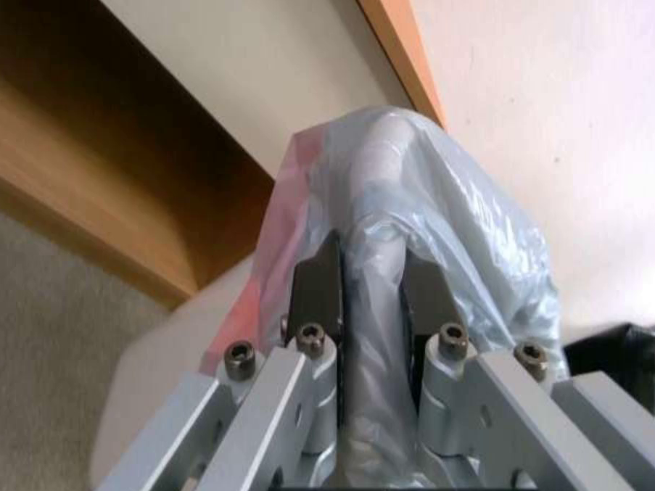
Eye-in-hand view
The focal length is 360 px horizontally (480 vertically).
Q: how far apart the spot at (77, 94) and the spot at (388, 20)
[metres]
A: 0.411 meters
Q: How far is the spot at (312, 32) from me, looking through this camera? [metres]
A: 0.270 meters
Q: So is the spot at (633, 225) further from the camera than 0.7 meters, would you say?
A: yes
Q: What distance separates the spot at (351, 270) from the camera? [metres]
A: 0.114 meters
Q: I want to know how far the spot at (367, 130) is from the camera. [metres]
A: 0.135 meters
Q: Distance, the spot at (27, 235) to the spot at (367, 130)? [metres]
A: 0.458 meters
